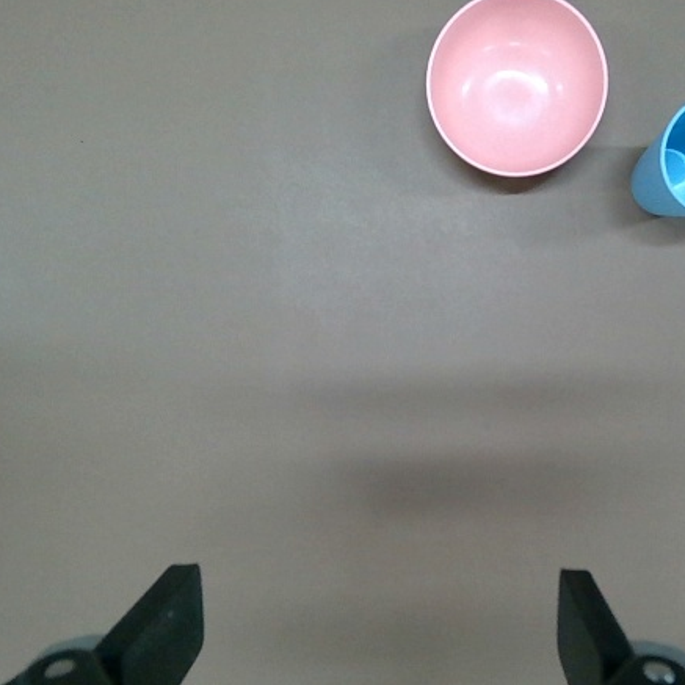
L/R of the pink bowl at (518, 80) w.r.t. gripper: Right.
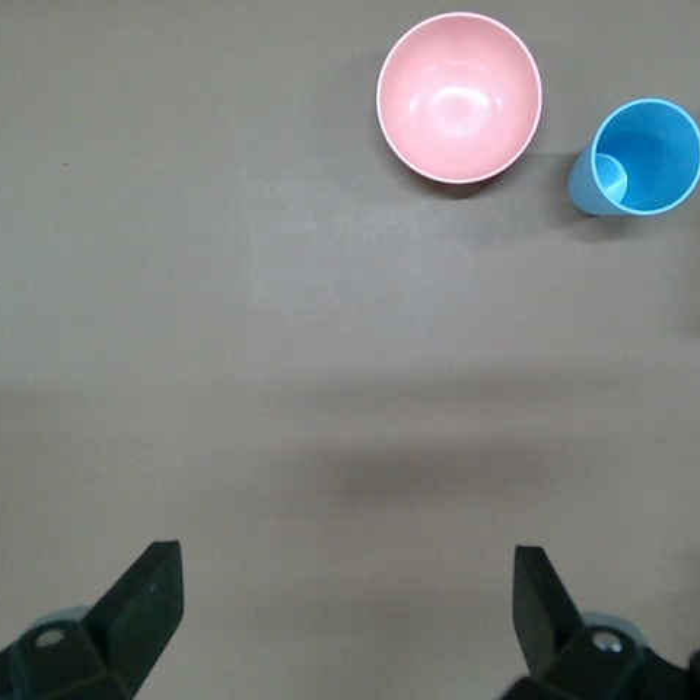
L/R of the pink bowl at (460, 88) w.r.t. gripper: Right.
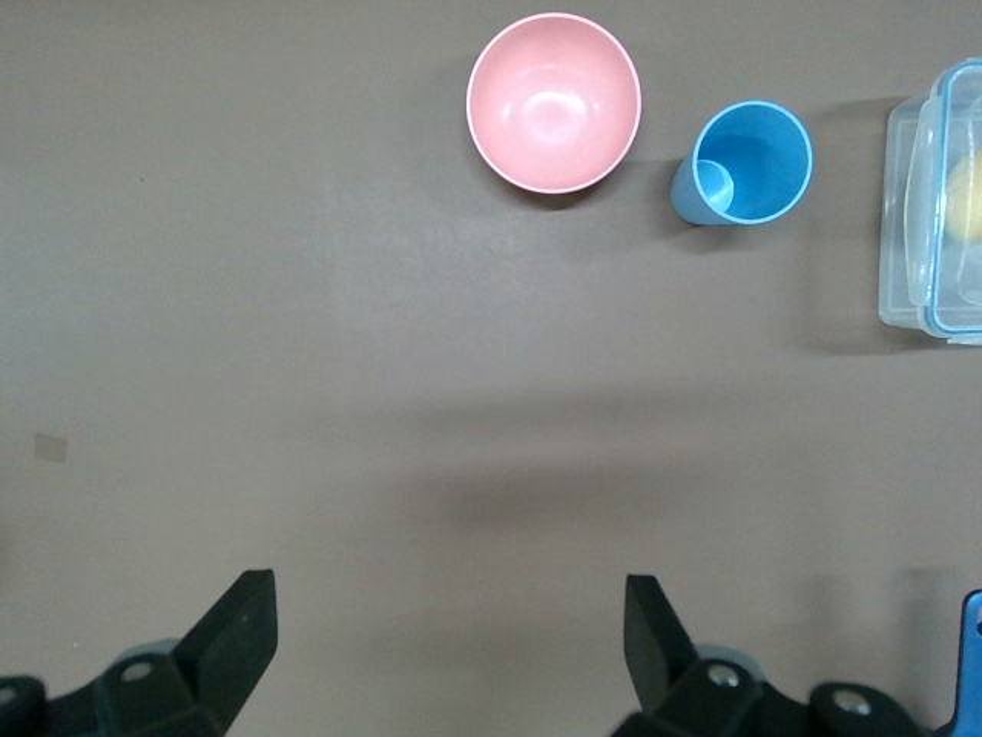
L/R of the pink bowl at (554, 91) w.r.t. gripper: Right.
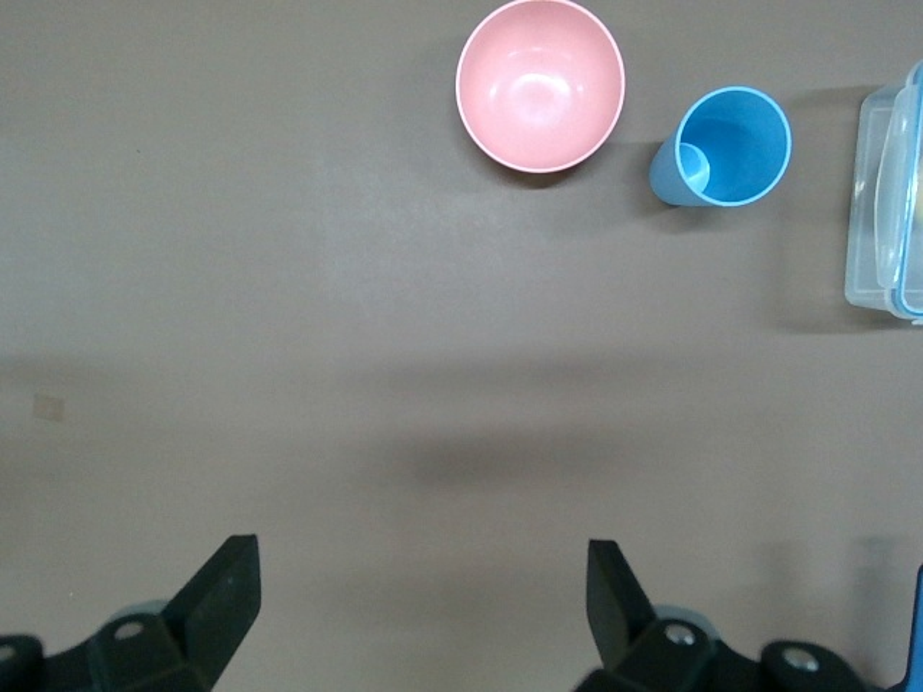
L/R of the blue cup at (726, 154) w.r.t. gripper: Right.
